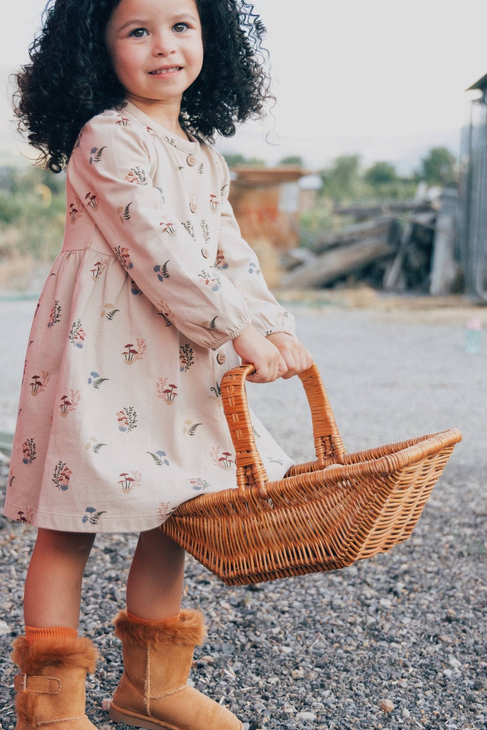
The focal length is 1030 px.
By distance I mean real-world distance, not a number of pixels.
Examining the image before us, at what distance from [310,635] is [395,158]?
32.5m

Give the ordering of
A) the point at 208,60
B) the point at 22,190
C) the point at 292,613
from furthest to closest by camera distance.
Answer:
the point at 22,190 > the point at 292,613 > the point at 208,60

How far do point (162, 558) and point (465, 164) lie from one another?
10.2m

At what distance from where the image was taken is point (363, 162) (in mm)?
27376

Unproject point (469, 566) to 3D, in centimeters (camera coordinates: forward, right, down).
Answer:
(270, 58, 52)

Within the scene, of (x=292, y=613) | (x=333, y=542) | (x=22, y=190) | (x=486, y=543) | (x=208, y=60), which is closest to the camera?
(x=333, y=542)

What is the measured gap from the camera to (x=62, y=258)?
1.61 metres

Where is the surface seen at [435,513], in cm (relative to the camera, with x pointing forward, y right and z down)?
(325, 60, 46)

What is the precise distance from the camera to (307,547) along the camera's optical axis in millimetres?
1439

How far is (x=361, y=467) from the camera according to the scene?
4.48ft

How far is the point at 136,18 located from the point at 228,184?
32 cm

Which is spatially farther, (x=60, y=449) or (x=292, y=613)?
(x=292, y=613)

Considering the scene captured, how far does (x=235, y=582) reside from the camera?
1515mm

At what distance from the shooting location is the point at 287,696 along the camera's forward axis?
6.31 feet

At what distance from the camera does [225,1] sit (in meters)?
1.73

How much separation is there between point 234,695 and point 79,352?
79 cm

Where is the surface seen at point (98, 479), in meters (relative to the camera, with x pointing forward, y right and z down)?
(1.47, -0.21, 0.16)

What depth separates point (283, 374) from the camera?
1572 mm

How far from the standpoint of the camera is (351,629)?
7.40 ft

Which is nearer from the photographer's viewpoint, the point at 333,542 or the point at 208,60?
the point at 333,542

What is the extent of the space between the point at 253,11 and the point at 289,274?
33.9 feet

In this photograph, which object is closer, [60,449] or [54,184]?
[60,449]

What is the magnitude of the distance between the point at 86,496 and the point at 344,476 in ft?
1.22
